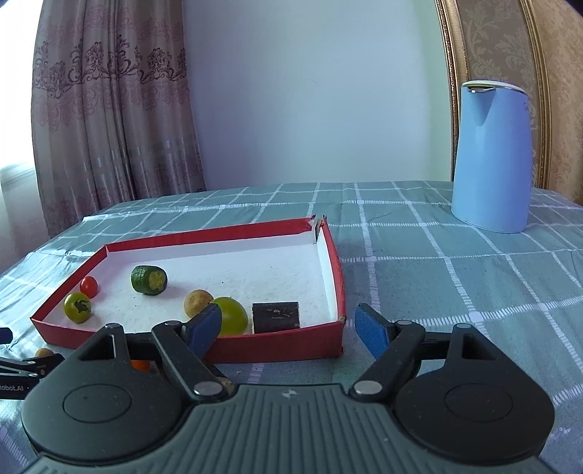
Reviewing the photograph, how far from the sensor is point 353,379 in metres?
0.17

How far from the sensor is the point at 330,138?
3.542 feet

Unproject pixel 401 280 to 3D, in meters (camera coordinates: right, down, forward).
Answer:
(0.115, 0.038, 0.260)

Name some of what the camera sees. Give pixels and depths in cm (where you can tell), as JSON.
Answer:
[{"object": "small red tomato", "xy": [89, 286], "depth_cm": 27.3}, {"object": "dark chunk", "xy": [276, 316], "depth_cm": 18.5}, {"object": "blue kettle", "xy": [492, 157], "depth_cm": 30.9}, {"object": "brown fruit", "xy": [196, 303]}, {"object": "green tomato", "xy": [77, 308], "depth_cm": 22.2}, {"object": "orange", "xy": [140, 364]}]

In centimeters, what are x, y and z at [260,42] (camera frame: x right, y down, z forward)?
(-13.1, -91.6, 99.2)

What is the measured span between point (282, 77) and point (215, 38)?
0.46 metres

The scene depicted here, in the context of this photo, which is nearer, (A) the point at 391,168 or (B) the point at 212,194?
(B) the point at 212,194

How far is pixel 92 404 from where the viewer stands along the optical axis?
4.1cm

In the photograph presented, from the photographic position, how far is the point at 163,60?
1.05 metres

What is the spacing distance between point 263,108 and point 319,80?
0.29 m

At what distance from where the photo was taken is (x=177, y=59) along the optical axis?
1.14 metres

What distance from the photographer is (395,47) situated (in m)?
0.79

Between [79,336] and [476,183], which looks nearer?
[79,336]

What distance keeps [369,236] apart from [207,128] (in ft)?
4.06

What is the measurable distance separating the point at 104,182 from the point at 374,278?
106.9cm

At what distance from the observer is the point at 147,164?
1.08 m

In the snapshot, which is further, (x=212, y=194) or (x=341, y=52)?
(x=341, y=52)

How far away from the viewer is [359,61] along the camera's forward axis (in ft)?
2.88
